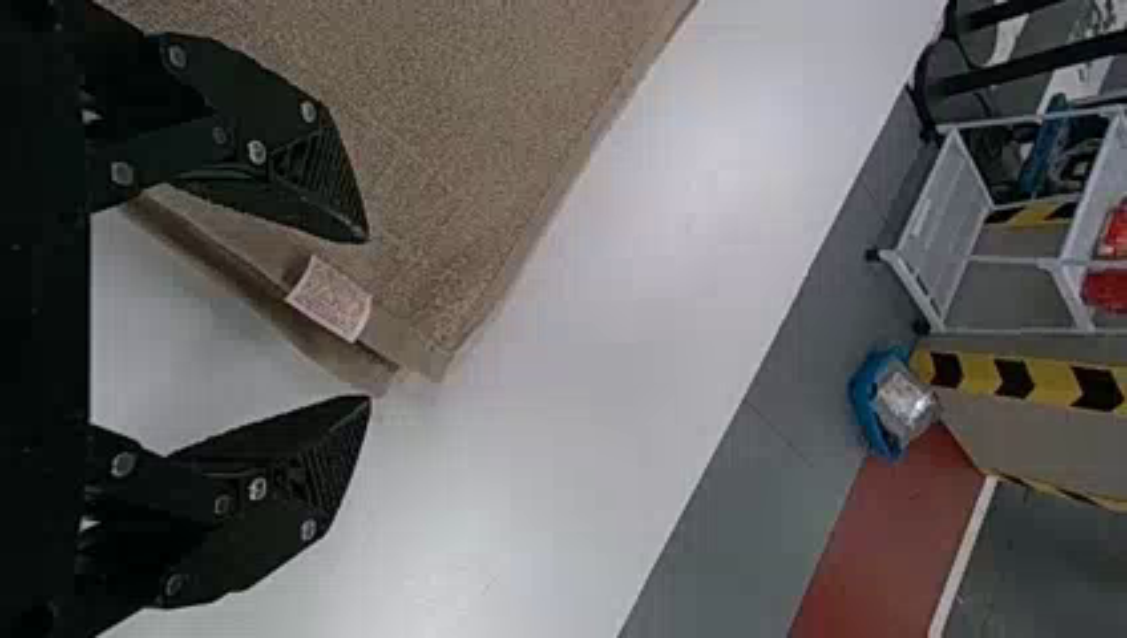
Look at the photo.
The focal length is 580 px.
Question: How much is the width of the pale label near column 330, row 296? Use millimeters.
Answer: About 26 millimeters across.

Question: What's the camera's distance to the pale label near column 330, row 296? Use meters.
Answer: About 0.200 meters from the camera.

